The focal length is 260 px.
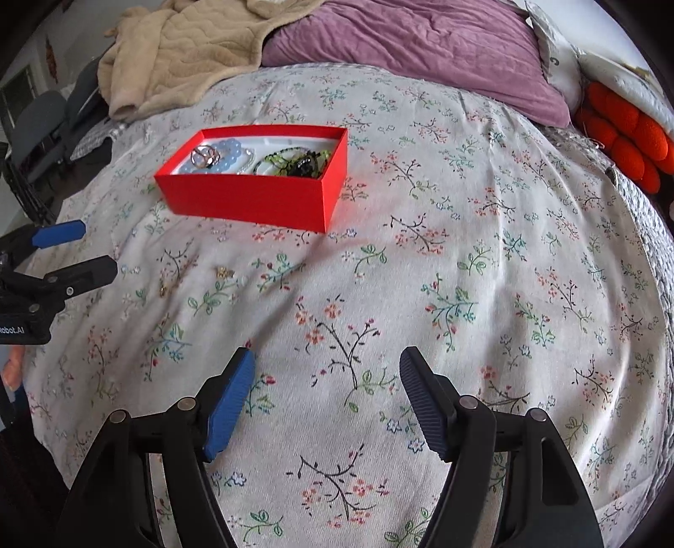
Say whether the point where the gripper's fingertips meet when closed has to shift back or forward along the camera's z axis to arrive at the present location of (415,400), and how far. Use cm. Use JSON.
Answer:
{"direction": "back", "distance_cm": 4.0}

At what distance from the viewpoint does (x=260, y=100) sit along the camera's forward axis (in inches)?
13.69

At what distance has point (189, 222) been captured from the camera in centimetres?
23.9

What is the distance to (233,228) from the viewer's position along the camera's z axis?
0.744ft

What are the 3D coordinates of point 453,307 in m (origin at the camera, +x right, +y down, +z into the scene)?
(0.089, 0.016, 0.171)

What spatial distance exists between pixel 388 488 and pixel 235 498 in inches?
3.51

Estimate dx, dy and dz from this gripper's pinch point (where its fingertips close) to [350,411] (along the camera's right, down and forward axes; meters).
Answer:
(0.011, 0.038, 0.010)

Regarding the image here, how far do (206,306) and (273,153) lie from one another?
0.163 metres

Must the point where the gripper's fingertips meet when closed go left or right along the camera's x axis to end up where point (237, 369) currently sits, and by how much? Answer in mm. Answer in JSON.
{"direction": "left", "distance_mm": 37}

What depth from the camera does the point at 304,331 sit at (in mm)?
167

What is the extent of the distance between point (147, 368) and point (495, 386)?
0.812 feet

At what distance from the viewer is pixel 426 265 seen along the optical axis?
0.617ft

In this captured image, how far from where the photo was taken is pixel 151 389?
144mm

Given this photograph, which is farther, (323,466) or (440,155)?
(440,155)

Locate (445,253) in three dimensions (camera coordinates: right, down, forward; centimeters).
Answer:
(9.4, -2.5, 19.5)

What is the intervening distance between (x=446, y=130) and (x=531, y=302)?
0.265 m

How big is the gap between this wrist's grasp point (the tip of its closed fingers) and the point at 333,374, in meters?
0.032

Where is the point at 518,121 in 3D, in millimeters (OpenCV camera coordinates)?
(324, -280, 288)

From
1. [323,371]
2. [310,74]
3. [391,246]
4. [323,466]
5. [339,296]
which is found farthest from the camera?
[310,74]

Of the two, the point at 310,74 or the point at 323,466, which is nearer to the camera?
the point at 323,466

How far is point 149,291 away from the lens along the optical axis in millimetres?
198

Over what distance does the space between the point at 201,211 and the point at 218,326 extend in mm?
130

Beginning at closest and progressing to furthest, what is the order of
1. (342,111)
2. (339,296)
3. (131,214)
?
(339,296) < (131,214) < (342,111)

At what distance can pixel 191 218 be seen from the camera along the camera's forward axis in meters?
0.243

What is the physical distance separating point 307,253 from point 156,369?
0.151 meters

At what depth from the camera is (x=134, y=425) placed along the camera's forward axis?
58 mm

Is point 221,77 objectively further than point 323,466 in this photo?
Yes
